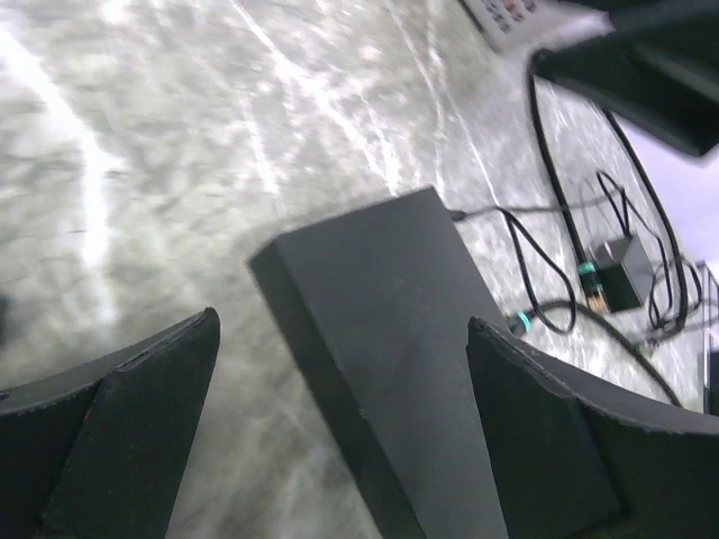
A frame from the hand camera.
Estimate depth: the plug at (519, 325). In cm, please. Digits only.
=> 25.7
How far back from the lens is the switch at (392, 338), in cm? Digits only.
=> 17.0
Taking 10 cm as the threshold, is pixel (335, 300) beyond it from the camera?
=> yes
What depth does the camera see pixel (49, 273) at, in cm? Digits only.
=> 12.9
